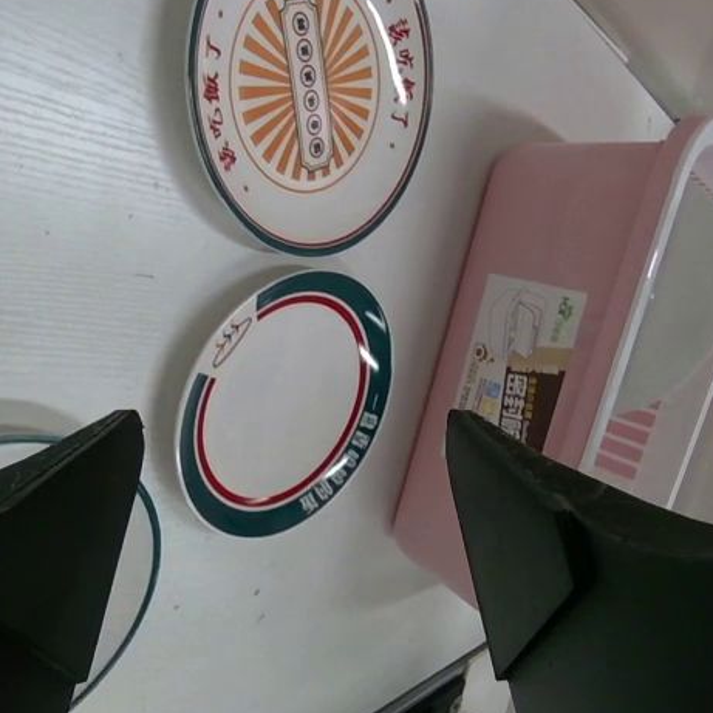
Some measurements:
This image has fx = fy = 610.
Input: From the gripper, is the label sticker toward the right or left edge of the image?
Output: right
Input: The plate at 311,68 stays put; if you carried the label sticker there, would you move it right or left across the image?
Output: left
